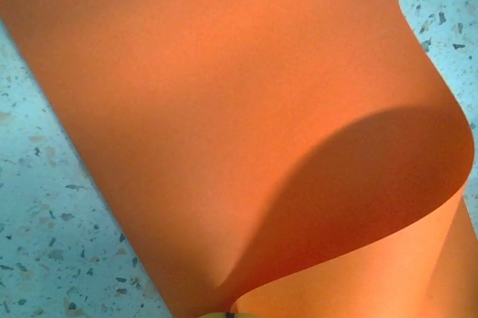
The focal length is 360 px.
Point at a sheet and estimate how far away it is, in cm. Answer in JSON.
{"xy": [207, 121], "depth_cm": 9.3}
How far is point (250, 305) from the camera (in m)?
0.096
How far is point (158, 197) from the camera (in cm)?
9.2
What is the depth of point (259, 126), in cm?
9.6
